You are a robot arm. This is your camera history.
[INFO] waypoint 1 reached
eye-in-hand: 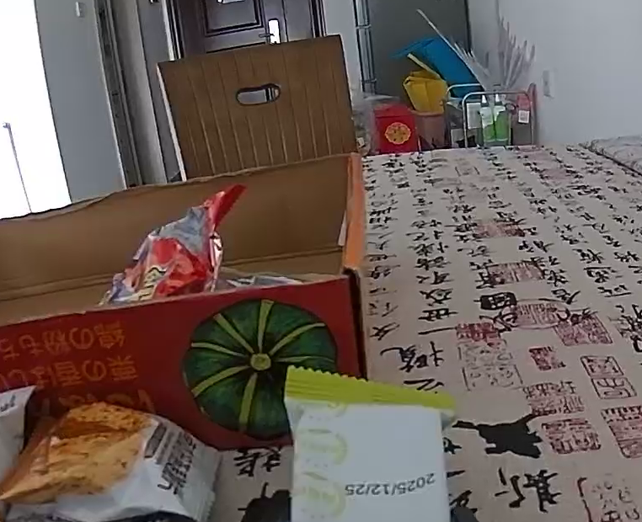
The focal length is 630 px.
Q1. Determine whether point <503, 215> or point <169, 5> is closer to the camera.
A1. point <503, 215>

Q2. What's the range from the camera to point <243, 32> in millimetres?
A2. 4639

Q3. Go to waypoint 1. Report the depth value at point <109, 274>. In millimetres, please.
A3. 463

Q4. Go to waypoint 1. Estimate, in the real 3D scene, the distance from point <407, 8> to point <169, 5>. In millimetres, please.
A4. 2388

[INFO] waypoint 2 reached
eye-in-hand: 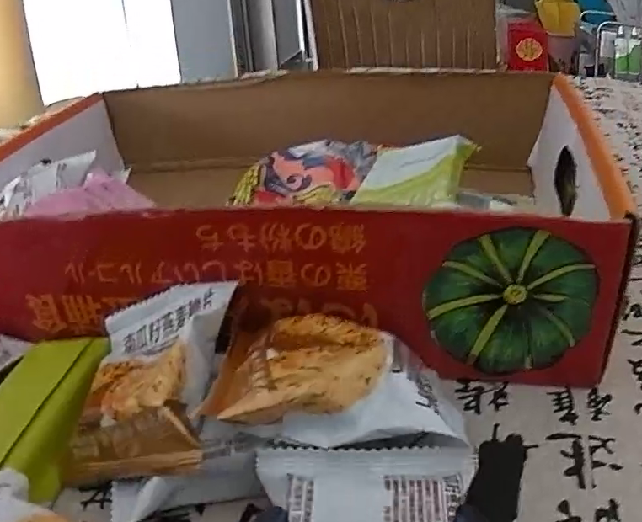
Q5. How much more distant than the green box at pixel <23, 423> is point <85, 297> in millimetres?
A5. 52

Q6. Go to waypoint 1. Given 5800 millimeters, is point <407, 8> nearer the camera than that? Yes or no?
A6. yes

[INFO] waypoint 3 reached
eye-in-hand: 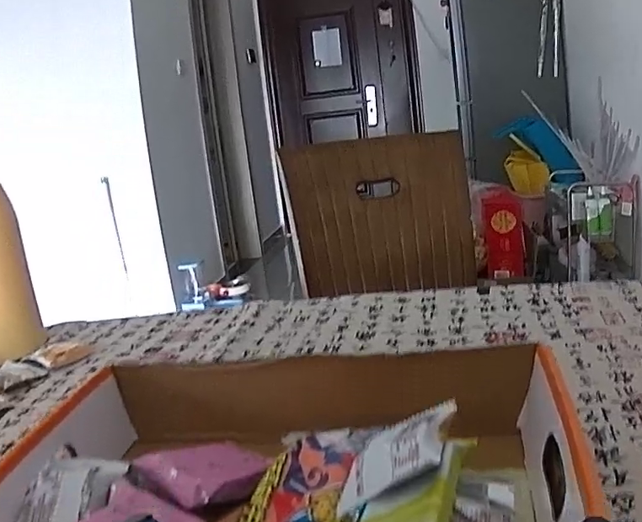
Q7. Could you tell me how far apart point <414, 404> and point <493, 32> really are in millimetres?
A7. 2883

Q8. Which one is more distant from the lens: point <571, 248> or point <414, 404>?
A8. point <571, 248>

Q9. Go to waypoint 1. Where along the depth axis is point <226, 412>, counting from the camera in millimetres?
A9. 236

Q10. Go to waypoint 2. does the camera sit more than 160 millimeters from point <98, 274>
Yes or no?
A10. yes

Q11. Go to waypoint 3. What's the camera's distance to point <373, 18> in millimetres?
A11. 4606

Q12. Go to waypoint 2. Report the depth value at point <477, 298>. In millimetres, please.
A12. 204

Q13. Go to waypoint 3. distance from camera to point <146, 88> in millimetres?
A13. 2868

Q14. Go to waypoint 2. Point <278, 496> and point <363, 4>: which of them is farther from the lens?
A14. point <363, 4>

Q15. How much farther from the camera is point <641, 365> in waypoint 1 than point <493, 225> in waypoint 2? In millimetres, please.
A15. 70

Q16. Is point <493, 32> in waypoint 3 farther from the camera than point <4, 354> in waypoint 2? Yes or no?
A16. yes

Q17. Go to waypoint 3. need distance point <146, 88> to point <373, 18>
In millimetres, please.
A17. 2357

